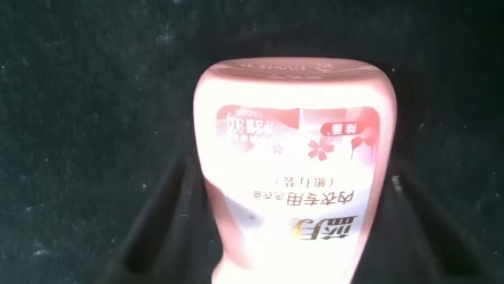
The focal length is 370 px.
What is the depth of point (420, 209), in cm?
10.3
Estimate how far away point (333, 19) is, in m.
0.099
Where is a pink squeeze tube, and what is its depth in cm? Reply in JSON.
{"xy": [296, 114], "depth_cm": 9.4}
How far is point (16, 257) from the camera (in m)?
0.153
